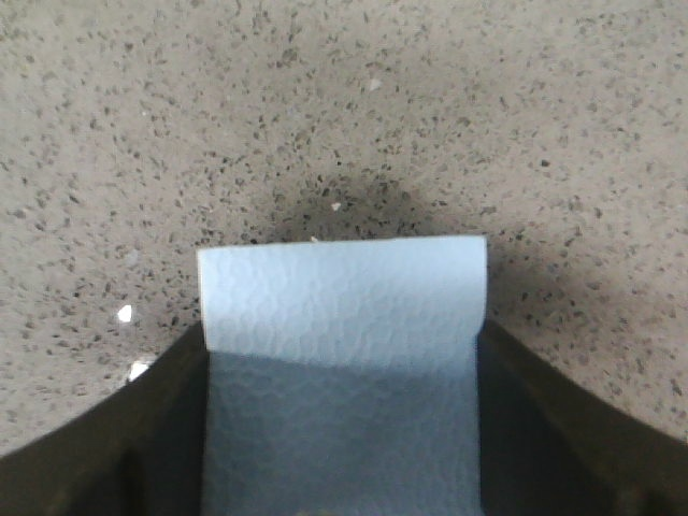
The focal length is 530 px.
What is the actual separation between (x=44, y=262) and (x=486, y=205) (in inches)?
5.67

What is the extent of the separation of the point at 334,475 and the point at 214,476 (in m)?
0.023

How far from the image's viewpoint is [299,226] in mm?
173

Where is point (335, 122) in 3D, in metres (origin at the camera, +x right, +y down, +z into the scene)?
(-0.003, -0.037, 0.176)

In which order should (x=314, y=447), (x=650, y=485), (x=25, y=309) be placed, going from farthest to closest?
(x=25, y=309)
(x=314, y=447)
(x=650, y=485)

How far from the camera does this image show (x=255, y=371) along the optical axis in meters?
0.101

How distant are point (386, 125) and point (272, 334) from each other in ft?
0.322

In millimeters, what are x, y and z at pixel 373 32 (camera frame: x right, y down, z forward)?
(10, -68, 179)

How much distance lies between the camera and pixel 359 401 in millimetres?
101

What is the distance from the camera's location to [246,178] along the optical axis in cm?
17.3

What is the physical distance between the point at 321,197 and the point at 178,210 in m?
0.047

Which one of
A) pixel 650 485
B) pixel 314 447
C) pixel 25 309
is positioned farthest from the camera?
pixel 25 309

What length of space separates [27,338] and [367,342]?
0.123 metres

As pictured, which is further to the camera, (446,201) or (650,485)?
(446,201)

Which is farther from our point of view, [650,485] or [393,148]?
[393,148]

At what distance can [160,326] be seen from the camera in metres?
0.169

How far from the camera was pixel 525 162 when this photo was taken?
179 millimetres

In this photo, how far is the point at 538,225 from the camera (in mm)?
178

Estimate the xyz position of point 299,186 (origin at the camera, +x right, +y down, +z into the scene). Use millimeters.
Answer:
(-15, -16, 174)

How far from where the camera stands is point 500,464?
9.3 cm

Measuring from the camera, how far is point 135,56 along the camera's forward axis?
174 millimetres

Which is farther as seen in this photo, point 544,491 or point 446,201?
point 446,201

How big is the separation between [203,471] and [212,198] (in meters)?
0.094
